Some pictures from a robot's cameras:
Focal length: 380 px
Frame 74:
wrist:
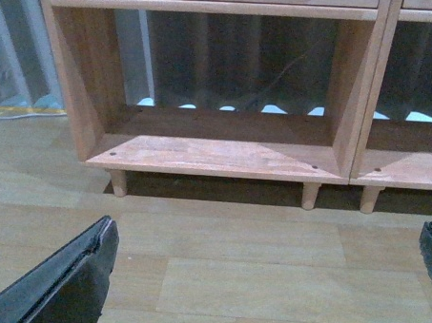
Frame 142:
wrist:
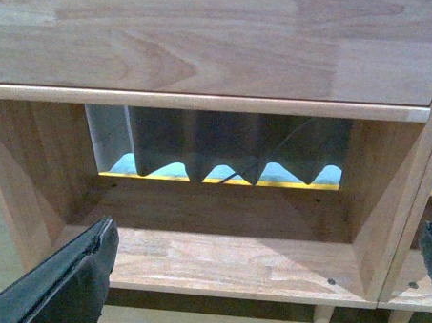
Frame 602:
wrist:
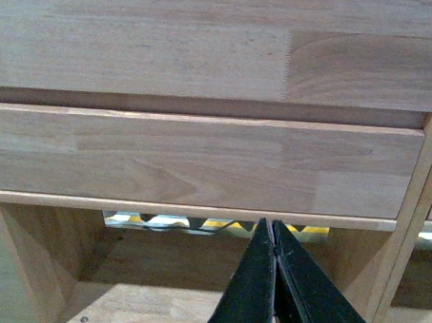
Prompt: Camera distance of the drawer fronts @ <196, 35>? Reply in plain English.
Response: 38.4 cm from the camera.

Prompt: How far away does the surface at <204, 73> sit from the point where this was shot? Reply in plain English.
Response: 40.6 cm, roughly.

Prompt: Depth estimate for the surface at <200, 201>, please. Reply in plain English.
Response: Estimated at 50.9 cm.

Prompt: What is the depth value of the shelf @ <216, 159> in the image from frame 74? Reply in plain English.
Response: The depth is 87.1 cm.

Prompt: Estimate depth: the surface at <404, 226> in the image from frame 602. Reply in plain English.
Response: Somewhere near 49.5 cm.

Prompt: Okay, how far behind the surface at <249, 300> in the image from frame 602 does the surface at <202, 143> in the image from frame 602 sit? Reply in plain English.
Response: About 38.6 cm.

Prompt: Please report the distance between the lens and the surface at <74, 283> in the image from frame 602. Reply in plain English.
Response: That's 83.5 cm.

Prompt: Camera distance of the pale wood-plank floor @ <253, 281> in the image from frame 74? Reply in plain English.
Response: That's 72.7 cm.

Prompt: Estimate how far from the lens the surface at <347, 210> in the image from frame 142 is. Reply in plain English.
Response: 75.8 cm or so.

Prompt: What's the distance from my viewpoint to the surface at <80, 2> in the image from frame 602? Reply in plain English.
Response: That's 38.0 cm.

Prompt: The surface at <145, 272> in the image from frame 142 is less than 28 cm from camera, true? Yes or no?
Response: No

